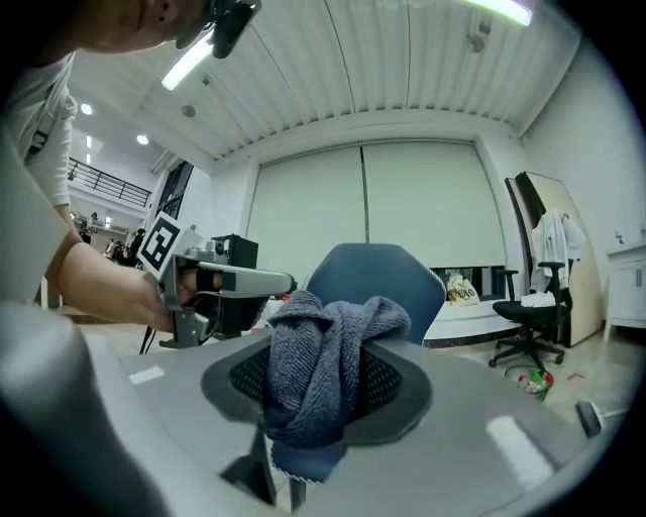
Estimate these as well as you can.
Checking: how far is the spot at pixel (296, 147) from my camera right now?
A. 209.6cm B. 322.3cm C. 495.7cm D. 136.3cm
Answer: A
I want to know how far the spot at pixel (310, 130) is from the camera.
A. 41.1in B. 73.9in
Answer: B
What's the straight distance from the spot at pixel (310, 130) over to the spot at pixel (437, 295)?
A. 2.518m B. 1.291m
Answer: A
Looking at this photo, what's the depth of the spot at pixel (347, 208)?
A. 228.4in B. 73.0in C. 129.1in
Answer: B
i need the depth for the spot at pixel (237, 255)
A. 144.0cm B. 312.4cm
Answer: A
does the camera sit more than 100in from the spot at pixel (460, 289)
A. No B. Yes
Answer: A
